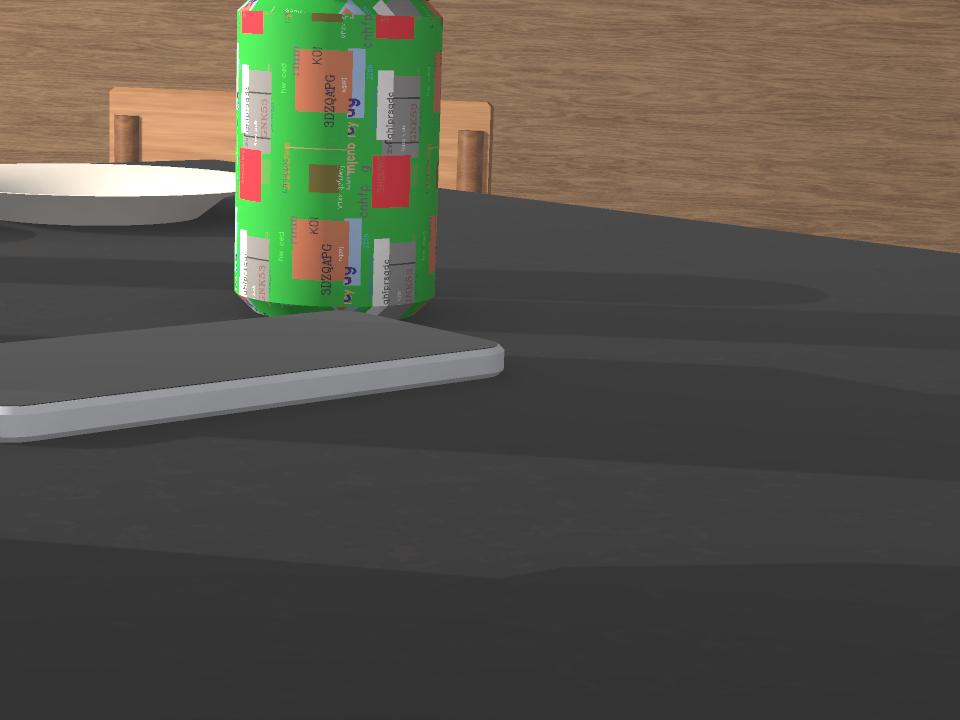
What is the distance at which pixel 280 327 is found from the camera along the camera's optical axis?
520 millimetres

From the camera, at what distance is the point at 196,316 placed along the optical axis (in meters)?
0.585

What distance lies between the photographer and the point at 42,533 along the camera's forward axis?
33.8 centimetres

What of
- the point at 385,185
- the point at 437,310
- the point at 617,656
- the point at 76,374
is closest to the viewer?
the point at 617,656

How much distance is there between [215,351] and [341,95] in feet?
0.384

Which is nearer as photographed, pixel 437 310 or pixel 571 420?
pixel 571 420

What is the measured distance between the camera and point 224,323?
523mm

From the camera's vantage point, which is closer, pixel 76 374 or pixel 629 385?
pixel 76 374

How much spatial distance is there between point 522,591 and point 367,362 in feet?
0.546

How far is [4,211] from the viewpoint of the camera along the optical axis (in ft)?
2.678

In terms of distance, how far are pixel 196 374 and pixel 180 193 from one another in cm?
47.0

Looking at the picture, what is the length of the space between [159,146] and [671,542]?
5.694 ft

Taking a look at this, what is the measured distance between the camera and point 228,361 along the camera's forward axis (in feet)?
1.531

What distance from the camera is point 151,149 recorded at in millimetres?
2020

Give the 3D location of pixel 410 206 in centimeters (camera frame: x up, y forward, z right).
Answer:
(4.8, 58.0, -2.2)

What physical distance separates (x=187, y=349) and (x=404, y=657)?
0.713ft

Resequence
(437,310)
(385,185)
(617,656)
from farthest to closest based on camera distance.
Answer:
(437,310)
(385,185)
(617,656)

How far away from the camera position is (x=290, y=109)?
566mm

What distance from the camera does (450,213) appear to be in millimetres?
922

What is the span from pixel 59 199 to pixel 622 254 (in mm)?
240

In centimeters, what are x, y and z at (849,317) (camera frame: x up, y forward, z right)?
(1.4, 62.9, 12.5)

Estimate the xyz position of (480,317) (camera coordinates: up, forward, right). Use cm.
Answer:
(1.4, 60.2, 0.0)
